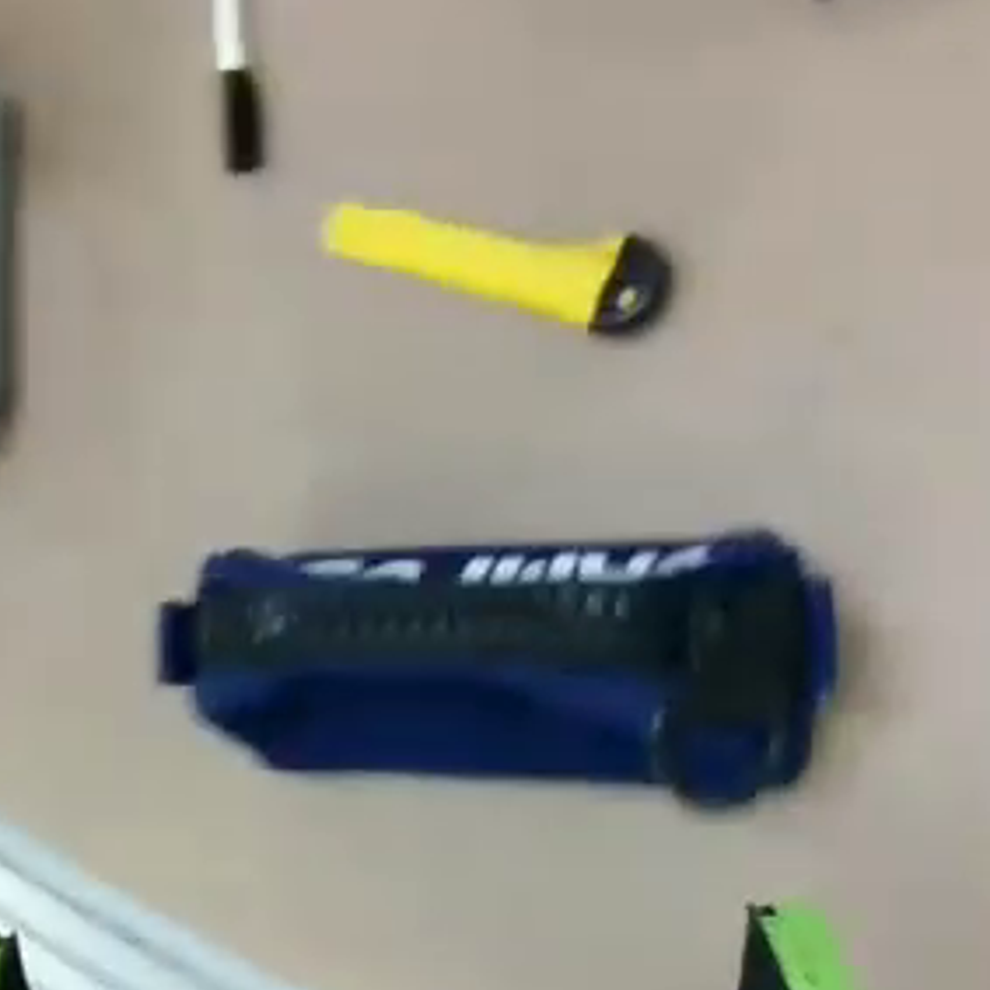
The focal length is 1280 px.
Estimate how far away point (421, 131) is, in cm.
48.9
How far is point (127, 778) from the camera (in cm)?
52.9
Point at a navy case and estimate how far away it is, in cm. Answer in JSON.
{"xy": [501, 662], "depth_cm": 35.7}
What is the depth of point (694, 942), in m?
0.401
